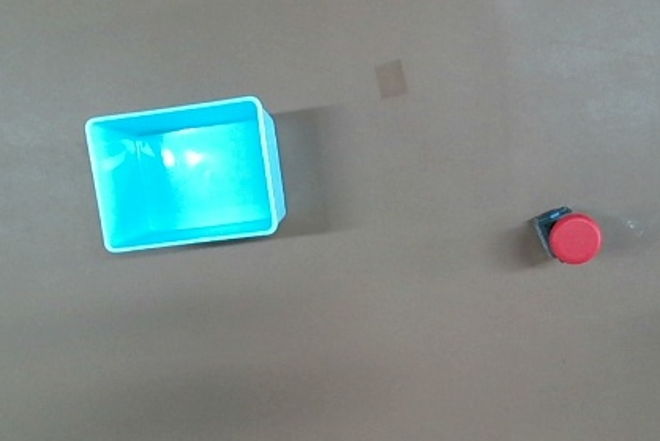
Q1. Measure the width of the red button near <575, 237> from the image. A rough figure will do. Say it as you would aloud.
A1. Thirty-nine millimetres.

